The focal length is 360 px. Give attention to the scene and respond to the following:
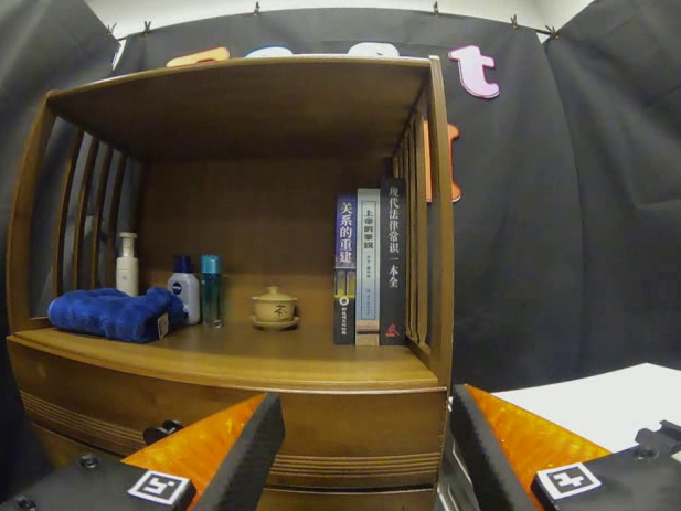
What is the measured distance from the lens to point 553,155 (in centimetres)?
103.6

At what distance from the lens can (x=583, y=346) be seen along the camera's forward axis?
0.974 m

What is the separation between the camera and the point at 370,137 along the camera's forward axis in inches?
23.71

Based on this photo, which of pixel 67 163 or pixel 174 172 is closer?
pixel 67 163

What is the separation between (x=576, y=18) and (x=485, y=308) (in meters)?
1.386

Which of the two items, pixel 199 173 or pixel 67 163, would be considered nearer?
pixel 67 163

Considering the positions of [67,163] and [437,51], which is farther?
[437,51]

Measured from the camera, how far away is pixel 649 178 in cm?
76.6

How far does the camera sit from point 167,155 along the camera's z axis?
670 mm

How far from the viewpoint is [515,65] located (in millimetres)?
1082

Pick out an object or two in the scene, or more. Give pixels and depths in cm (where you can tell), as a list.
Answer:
- closed drawer (337, 429): 32.0 cm
- small lidded clay pot (275, 310): 62.4 cm
- small dark knob (162, 432)
- folded blue towel (114, 315): 41.7 cm
- white box (646, 407): 36.3 cm

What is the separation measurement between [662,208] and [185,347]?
121.4 cm

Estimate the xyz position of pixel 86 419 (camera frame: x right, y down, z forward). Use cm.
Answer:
(-32.0, 23.2, 31.7)

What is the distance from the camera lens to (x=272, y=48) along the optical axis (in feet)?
3.720

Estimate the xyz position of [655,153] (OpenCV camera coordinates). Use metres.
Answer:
(0.939, -0.352, 0.735)

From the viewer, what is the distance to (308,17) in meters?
1.139

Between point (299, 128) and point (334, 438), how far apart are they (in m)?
0.519

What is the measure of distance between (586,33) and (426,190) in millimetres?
1294
